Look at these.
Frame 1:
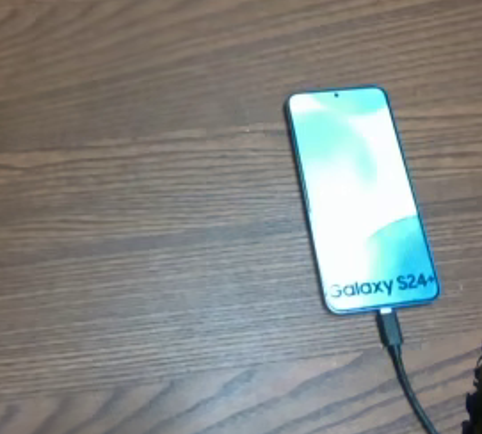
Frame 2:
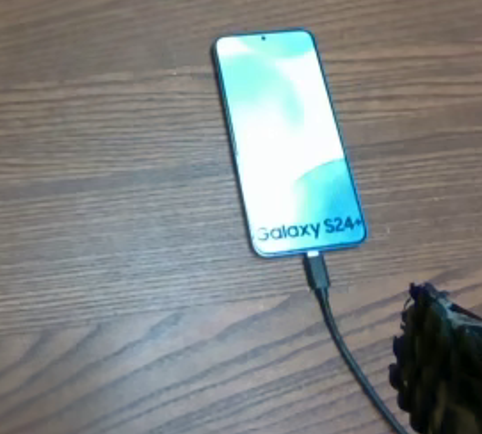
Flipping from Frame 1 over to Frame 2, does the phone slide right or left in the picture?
left
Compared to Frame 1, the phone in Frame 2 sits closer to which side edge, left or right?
left
